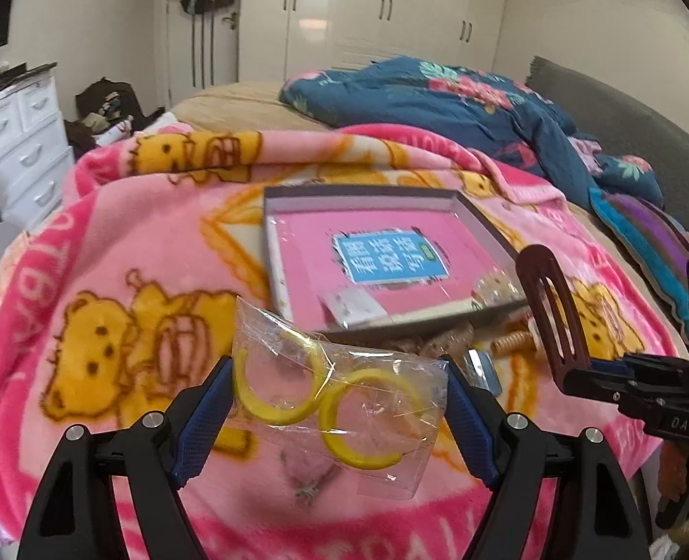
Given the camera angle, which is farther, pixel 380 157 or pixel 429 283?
pixel 380 157

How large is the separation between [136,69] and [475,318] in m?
3.15

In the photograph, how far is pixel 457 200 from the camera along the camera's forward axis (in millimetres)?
448

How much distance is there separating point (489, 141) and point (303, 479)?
0.77 m

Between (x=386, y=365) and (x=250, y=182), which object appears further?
(x=250, y=182)

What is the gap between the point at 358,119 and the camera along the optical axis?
2.111 feet

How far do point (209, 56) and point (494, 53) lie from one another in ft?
9.34

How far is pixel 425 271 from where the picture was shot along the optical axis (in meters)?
0.34

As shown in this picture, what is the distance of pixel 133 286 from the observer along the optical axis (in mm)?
260

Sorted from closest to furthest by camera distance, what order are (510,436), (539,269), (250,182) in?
(510,436) → (539,269) → (250,182)

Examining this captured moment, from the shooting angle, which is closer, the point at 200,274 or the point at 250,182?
the point at 200,274

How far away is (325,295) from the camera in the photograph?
290 mm

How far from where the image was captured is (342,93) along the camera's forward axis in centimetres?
67.9

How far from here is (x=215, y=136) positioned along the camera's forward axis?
1.265ft

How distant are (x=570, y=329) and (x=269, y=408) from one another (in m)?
0.19

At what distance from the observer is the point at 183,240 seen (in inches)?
12.40

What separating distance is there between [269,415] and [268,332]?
0.03m

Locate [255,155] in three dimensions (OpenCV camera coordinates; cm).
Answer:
(-13.5, -19.2, 41.6)

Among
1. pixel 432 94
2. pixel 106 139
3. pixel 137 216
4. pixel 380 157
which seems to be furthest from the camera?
pixel 106 139

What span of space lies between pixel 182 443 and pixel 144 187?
38.1 cm

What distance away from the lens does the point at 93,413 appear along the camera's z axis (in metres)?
0.16

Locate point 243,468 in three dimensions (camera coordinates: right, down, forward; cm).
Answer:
(-6.6, 12.5, 16.1)

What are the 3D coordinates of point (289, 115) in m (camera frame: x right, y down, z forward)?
(-0.168, -0.514, 0.819)
